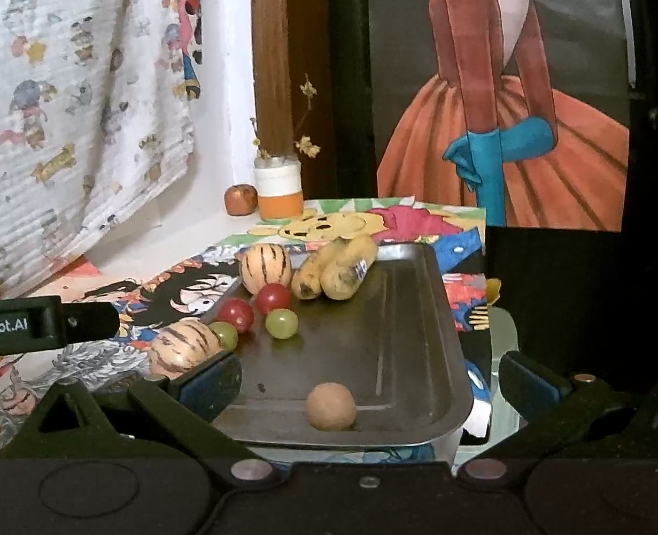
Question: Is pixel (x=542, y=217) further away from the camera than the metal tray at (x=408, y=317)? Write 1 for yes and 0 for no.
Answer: 1

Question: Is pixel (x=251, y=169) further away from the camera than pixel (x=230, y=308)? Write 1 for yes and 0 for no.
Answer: 1

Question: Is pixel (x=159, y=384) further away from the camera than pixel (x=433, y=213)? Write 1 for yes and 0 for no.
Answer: 0

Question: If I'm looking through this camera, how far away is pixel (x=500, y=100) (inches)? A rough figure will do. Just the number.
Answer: 29

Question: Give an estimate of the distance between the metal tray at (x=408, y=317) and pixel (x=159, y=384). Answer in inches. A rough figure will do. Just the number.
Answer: 10

